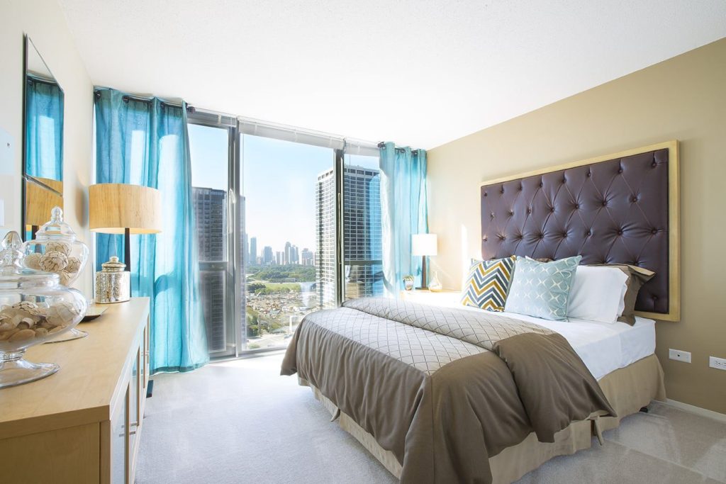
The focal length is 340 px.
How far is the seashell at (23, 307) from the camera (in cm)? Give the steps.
Endpoints: (13, 304), (38, 312)
Real span ~ 6.0 cm
Span in the image = sqrt((38 - 13)**2 + (312 - 304)**2) = 26 px
Distance from the camera = focal length * real span / span in the image = 340 * 6.0 / 26 = 78.5 cm
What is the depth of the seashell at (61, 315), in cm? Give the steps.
Endpoints: (46, 317), (81, 316)
Real span ~ 8.4 cm
Span in the image = sqrt((81 - 46)**2 + (317 - 316)**2) = 35 px
Distance from the camera = focal length * real span / span in the image = 340 * 8.4 / 35 = 81.6 cm
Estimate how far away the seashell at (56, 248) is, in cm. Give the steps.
Endpoints: (46, 245), (70, 250)
Real span ~ 9.7 cm
Span in the image = sqrt((70 - 46)**2 + (250 - 245)**2) = 25 px
Distance from the camera = focal length * real span / span in the image = 340 * 9.7 / 25 = 131.9 cm
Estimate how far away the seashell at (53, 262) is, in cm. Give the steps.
Endpoints: (39, 261), (67, 261)
Real span ~ 10.5 cm
Span in the image = 67 - 39 = 28 px
Distance from the camera = focal length * real span / span in the image = 340 * 10.5 / 28 = 127.5 cm
